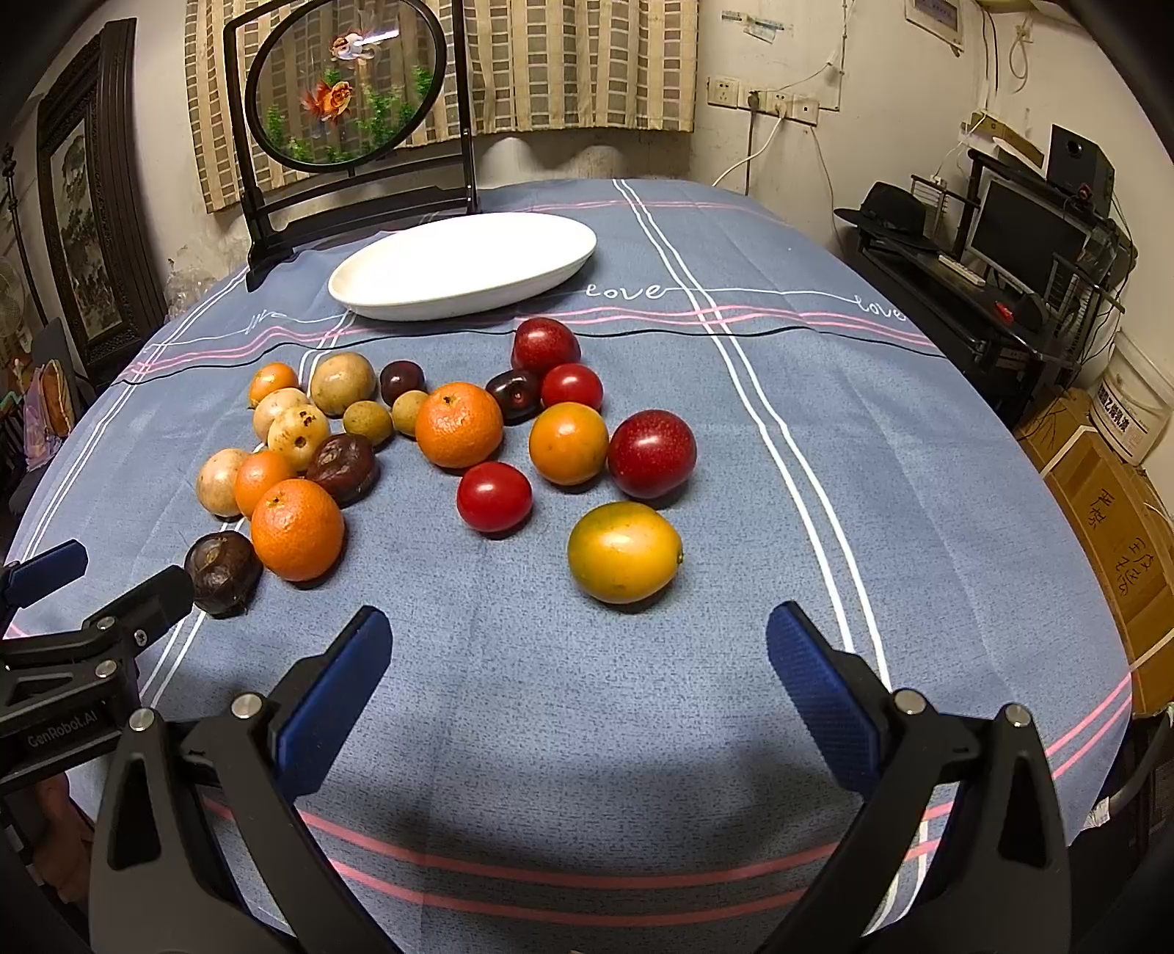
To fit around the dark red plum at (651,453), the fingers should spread 1.6 inches.
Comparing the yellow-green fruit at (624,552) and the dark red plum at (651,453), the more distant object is the dark red plum.
